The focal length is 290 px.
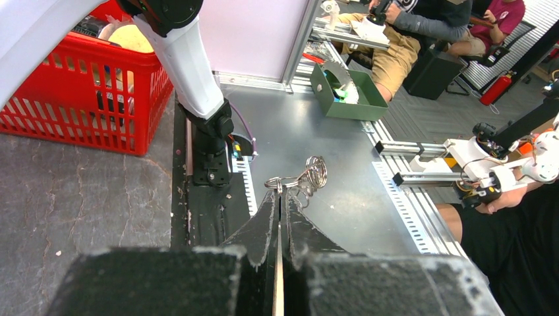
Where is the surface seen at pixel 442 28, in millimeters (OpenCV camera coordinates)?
(850, -698, 1511)

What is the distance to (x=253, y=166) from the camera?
0.62m

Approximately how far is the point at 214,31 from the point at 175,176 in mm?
415

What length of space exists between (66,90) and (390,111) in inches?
103.46

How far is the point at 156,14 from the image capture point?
27.2 centimetres

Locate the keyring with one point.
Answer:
[308,174]

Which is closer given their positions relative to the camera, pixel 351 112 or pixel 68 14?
pixel 68 14

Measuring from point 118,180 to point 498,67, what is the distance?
4409 mm

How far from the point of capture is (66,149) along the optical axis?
517mm

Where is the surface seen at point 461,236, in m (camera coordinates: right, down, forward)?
(0.500, 0.218, 0.794)

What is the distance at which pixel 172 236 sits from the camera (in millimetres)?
474

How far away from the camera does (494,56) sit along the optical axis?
3291mm

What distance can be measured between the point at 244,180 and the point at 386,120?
2.21 m

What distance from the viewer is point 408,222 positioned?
0.65m

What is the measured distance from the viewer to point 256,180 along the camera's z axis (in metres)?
0.60

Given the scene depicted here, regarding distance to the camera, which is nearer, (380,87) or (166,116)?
(166,116)

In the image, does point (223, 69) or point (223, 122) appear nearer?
point (223, 122)

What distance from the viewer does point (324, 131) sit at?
0.79 m
